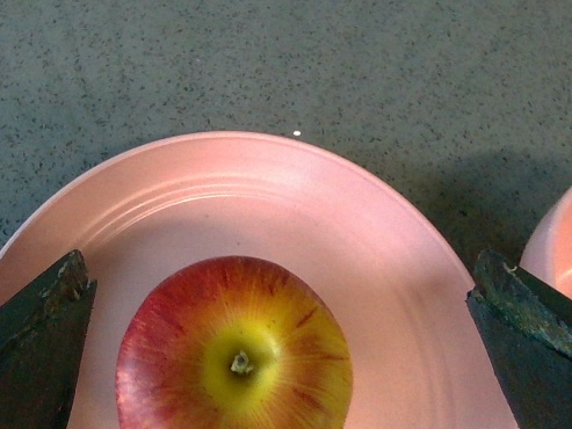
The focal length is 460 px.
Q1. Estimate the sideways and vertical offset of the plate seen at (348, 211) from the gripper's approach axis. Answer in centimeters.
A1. 4.3 right, 5.3 down

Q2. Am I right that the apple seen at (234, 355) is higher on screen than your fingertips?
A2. no

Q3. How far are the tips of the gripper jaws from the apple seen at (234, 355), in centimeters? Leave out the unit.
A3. 3.9

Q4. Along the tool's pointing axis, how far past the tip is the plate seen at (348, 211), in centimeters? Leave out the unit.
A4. 8.9

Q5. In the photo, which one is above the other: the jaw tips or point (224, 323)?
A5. the jaw tips

